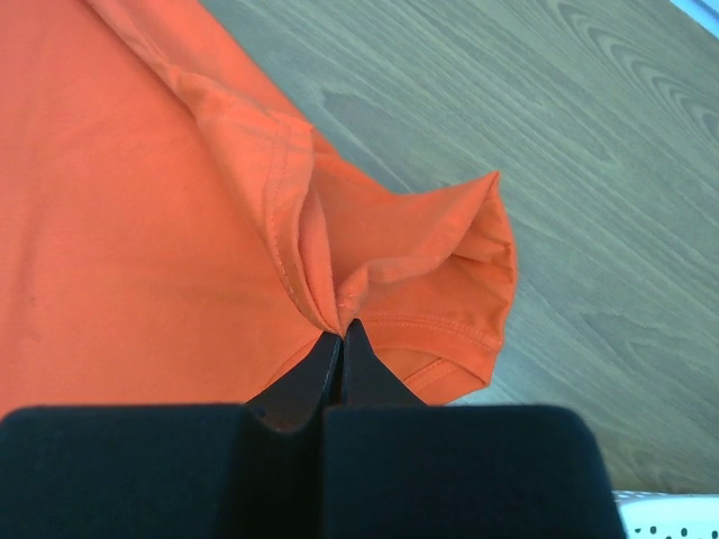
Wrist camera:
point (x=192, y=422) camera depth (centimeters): 3.3
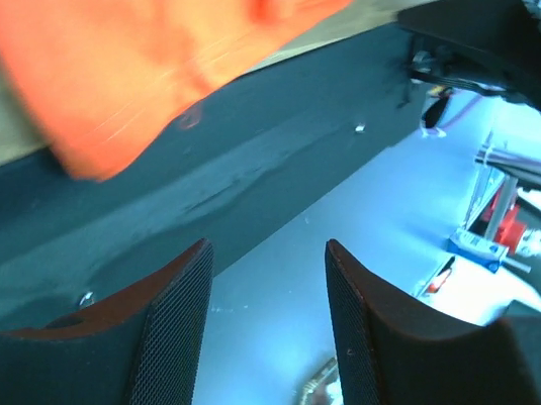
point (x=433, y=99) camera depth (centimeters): 42.8
